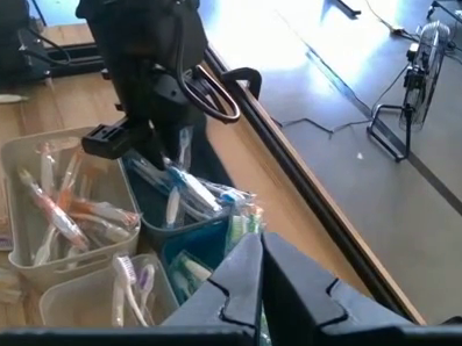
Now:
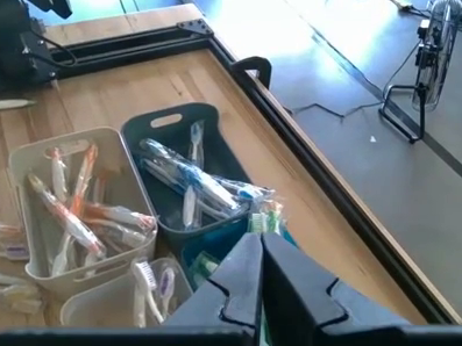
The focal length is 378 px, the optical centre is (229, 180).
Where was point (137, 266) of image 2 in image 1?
[119, 260]
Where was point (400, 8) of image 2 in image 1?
[392, 31]
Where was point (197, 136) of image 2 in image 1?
[185, 140]
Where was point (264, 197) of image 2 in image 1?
[246, 201]
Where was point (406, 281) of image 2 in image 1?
[378, 289]
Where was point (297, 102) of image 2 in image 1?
[287, 116]
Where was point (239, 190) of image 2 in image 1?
[222, 194]
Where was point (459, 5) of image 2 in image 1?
[446, 31]
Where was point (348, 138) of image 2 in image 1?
[335, 154]
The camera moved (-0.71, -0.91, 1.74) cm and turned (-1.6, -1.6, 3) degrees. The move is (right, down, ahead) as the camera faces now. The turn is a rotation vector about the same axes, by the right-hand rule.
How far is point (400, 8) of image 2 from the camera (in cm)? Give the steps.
Same point in image 1: (392, 31)
Lens distortion: small
Without the rotation = (392, 31) rotated by (1.6, 1.6, -3) degrees = (398, 8)
Shift in x = 398 - 400 = -2 px, too small to triangulate
Depth by eye ≈ 282.0 cm
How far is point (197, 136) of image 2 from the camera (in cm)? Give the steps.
Same point in image 1: (185, 140)
Lens distortion: small
Without the rotation = (185, 140) rotated by (1.6, 1.6, -3) degrees = (193, 132)
Shift in x = 193 - 197 = -4 px, too small to triangulate
Depth by eye ≈ 54.2 cm
